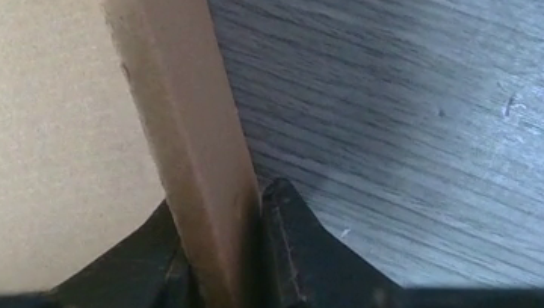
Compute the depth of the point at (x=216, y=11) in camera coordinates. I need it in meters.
Around 0.140 m
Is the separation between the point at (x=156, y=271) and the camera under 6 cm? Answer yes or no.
No
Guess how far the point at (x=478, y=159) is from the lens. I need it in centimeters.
Around 14.4 cm
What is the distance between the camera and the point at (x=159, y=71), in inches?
Around 3.6 in
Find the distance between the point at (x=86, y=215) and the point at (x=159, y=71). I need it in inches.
Around 3.2 in
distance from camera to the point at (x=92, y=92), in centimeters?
Around 14.7 cm
